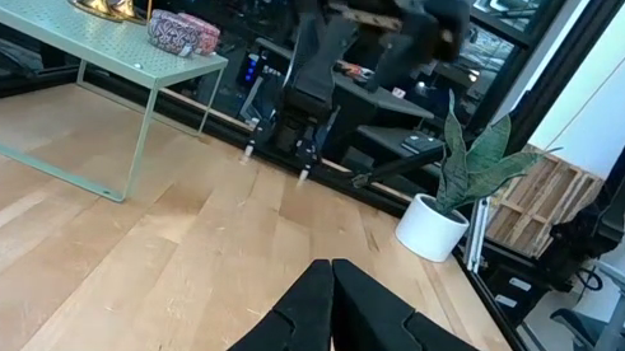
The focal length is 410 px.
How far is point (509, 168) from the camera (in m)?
0.613
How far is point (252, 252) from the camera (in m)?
0.450
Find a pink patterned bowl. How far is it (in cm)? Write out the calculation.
Pixel: (172, 31)
Edges: (149, 24), (197, 43)
Size in the image = sqrt((197 - 149)**2 + (43 - 24)**2) = 52 px
Actual size ~ 5.9 cm
Distance from the camera = focal length * actual size / size in the image = 410 * 5.9 / 52 = 46.5 cm
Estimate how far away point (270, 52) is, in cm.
124.8
